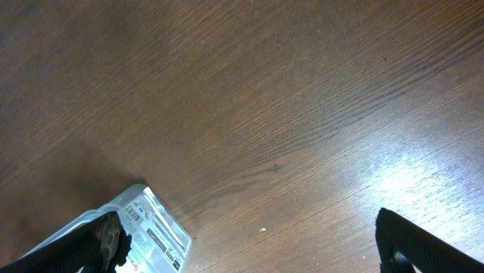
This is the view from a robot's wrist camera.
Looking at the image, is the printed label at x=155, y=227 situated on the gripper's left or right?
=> left
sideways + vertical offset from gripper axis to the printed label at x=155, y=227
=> 9.5 centimeters to the left, 13.4 centimeters down
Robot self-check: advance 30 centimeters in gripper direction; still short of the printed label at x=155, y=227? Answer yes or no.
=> no
